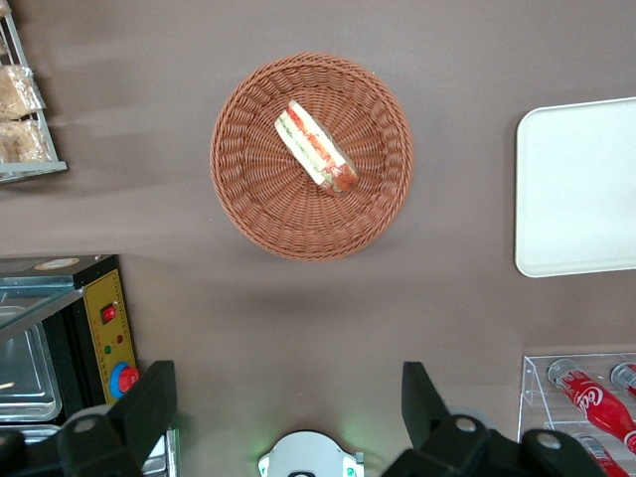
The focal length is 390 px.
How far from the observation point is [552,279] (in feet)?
2.097

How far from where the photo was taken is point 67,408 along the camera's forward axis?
0.591 m

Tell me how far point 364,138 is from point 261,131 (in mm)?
157

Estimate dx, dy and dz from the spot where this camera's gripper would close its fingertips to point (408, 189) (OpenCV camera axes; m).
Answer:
(0.140, -0.131, 0.396)

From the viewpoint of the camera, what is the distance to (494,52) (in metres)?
0.561

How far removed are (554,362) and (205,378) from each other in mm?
626

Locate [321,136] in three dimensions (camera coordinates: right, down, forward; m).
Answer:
(0.001, -0.140, 0.503)

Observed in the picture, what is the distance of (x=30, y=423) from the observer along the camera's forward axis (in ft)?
1.998

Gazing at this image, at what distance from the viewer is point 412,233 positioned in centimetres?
63.1

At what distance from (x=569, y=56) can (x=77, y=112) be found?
75.5 cm

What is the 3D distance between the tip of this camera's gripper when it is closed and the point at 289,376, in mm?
577

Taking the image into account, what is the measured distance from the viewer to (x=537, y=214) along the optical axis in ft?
2.009

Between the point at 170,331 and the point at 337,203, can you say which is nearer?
the point at 337,203

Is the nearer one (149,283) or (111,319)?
(111,319)

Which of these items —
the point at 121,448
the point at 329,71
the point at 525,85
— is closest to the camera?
the point at 121,448

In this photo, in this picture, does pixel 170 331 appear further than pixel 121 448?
Yes

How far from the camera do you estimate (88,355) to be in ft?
1.902

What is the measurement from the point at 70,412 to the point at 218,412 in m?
0.245

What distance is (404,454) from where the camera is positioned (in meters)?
0.087

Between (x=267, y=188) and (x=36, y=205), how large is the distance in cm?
40.1

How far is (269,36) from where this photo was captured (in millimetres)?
570

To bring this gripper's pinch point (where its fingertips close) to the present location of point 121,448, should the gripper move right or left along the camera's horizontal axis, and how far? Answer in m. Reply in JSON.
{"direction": "left", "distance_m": 0.035}

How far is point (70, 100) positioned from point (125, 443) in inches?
26.09

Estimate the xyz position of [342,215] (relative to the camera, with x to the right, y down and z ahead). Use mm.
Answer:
(34, -45, 613)

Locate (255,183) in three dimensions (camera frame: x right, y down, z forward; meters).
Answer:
(-0.102, -0.095, 0.609)

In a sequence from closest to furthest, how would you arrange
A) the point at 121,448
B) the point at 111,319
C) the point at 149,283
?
the point at 121,448
the point at 111,319
the point at 149,283

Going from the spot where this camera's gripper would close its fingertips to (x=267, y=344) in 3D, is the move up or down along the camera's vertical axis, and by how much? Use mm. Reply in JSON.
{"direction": "down", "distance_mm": 128}
